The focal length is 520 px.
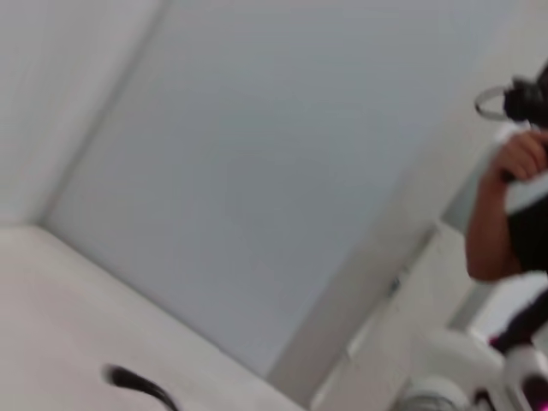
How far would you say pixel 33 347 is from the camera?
1.568 ft

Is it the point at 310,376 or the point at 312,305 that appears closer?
the point at 312,305

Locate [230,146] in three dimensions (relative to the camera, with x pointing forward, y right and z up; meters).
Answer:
(0.704, -0.051, 0.083)

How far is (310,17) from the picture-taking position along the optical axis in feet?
2.216

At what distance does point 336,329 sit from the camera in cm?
165.1

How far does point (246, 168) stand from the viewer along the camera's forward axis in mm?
705

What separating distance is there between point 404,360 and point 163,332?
3.687ft

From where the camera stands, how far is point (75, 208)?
73.3 centimetres

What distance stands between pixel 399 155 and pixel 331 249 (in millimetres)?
153

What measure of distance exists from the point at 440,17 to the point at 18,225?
0.602 meters

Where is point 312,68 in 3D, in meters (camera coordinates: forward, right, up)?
(0.683, 0.058, 0.182)

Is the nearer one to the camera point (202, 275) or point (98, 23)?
point (98, 23)

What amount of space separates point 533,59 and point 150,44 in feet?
4.869

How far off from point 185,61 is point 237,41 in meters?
0.074

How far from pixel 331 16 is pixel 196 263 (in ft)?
1.225

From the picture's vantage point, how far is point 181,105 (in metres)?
0.704

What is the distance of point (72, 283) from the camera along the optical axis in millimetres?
639

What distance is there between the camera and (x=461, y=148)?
161.5 centimetres

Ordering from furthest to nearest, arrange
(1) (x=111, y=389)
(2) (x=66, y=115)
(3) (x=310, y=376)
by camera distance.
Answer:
(3) (x=310, y=376) → (2) (x=66, y=115) → (1) (x=111, y=389)

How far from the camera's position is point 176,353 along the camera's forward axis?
0.641 m

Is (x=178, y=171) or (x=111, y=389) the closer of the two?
(x=111, y=389)

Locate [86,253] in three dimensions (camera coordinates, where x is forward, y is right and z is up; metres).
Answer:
(0.738, -0.255, -0.065)

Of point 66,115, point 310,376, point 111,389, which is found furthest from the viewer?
point 310,376
